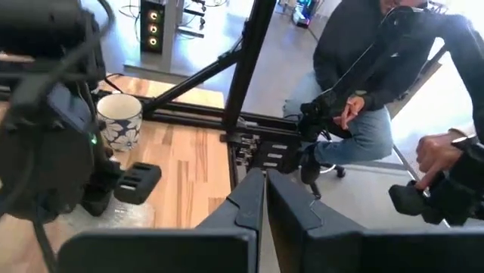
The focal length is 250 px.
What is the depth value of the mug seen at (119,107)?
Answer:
approximately 489 mm
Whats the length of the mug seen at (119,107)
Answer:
approximately 120 mm
